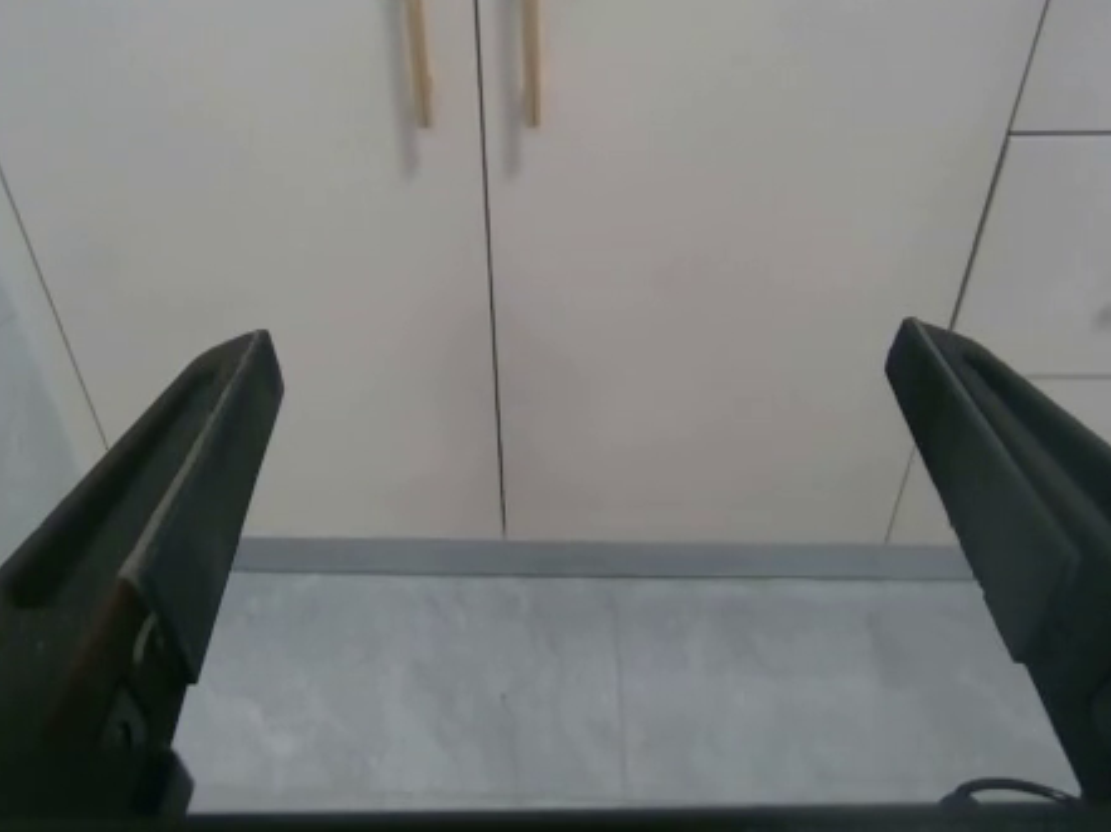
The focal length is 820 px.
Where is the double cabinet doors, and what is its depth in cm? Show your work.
Pixel: (468, 154)
Edge pixels: (28, 235), (974, 235)
Apparent span = 974 - 28 = 946 px
Real span ~ 80.7 cm
Distance from the camera = focal length * real span / apparent span = 820 * 80.7 / 946 = 70.0 cm
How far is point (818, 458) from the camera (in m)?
0.819
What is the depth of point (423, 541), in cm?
91.8
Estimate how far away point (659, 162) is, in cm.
65.2
